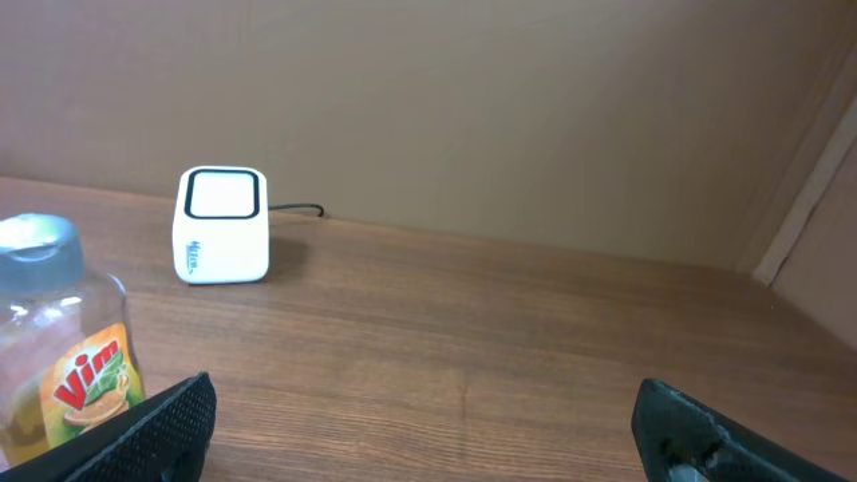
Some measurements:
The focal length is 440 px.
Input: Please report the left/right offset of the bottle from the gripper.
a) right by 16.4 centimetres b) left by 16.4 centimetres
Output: b)
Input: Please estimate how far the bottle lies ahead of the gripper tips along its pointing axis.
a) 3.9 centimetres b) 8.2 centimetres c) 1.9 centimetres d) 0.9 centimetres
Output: b)
